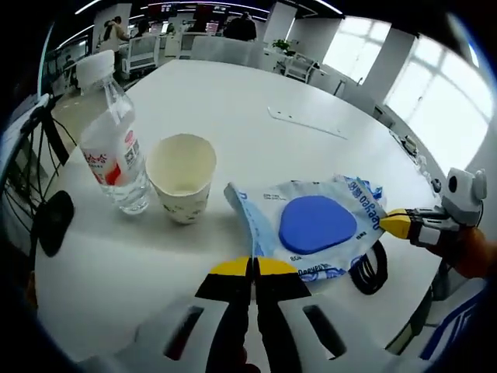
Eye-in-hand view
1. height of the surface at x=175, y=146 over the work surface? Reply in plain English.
Its height is 7.0 cm.
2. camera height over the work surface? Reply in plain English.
The camera is at 18.1 cm.
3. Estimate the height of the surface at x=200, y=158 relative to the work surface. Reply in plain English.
Its height is 6.4 cm.
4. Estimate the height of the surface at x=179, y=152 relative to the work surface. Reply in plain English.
Its height is 6.4 cm.
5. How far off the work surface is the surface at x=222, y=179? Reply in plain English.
It's 0.0 cm up.
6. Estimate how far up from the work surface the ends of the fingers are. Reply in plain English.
I'd estimate 5.6 cm.
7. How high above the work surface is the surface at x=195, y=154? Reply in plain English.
It's 6.5 cm up.
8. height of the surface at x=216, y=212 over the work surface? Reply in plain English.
Its height is 0.0 cm.
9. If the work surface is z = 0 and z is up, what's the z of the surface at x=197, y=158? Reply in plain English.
It's 6.2 cm up.
